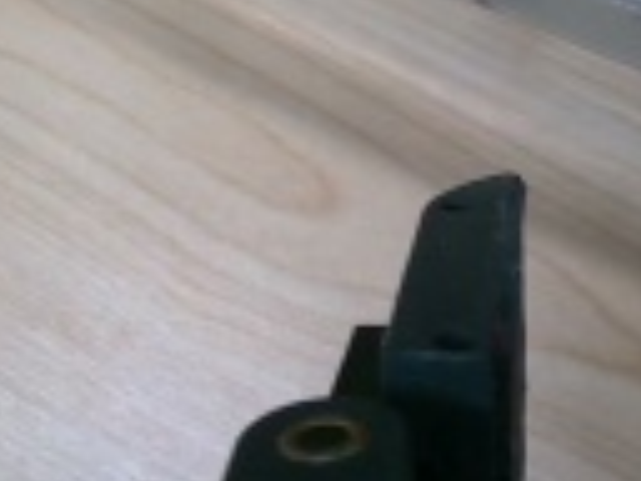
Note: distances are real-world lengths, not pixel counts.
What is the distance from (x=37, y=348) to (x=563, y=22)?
0.087 metres

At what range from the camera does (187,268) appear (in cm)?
15.8

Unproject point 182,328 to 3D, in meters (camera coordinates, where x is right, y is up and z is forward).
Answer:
(-0.018, -0.012, 0.157)

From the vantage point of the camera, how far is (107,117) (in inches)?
6.53

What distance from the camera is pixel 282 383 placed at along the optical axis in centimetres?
15.0

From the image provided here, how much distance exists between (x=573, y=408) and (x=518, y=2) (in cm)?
5.2

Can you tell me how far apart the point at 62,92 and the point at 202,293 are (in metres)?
0.038

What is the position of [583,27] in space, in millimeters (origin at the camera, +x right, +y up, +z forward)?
(32, 26, 129)

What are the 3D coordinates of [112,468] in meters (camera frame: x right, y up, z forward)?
(-0.027, -0.031, 0.157)

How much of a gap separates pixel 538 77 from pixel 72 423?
0.262 feet

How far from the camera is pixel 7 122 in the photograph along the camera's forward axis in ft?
0.563

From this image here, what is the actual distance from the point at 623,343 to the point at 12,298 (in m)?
0.087

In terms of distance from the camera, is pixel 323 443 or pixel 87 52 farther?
pixel 87 52

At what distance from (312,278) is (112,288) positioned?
0.029 meters

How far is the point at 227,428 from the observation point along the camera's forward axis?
152 mm

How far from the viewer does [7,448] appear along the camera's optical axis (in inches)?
6.45

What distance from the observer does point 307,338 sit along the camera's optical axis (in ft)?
0.492

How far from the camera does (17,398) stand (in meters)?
0.164

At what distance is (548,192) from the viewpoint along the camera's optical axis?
0.141 metres
